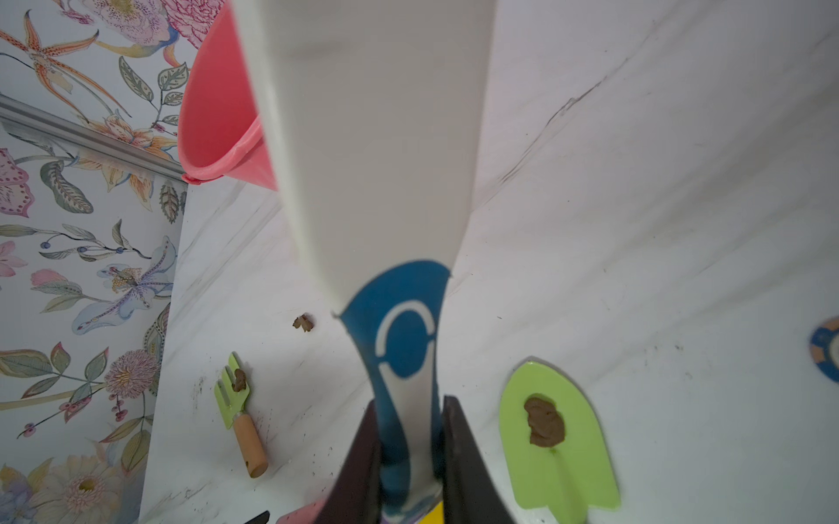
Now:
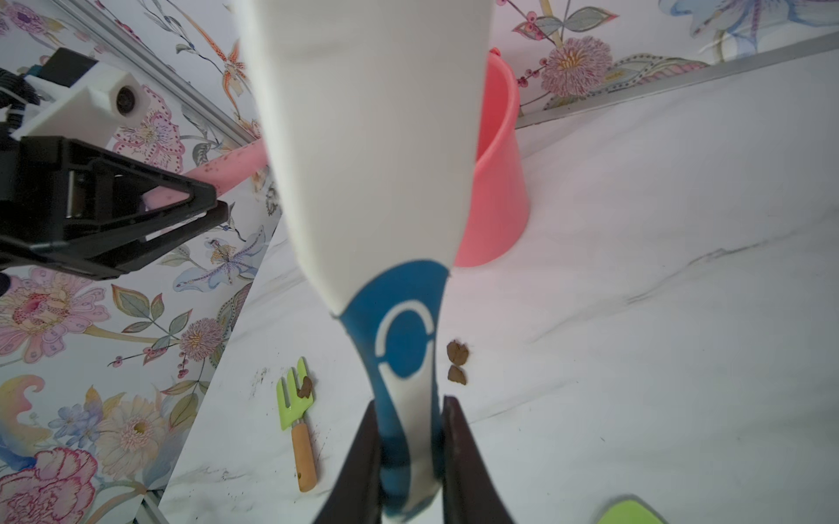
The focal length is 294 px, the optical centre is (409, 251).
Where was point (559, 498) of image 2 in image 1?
[474, 386]
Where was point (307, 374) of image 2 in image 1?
[239, 366]
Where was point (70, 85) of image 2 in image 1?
out of view
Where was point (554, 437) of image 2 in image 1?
[461, 333]
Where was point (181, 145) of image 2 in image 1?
[20, 170]
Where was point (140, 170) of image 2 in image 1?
moved
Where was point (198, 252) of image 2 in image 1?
[93, 285]
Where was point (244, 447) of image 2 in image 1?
[199, 460]
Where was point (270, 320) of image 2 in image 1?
[196, 329]
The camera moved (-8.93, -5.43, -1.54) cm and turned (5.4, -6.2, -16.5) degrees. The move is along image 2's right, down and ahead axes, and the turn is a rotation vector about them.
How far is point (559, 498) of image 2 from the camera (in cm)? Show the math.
In image 1: (474, 386)
Lens distortion: small, but non-square pixels can throw off triangulation
Estimated depth ≈ 27.0 cm
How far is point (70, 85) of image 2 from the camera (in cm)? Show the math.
In image 1: out of view, so can't triangulate
Estimated depth ≈ 19.4 cm
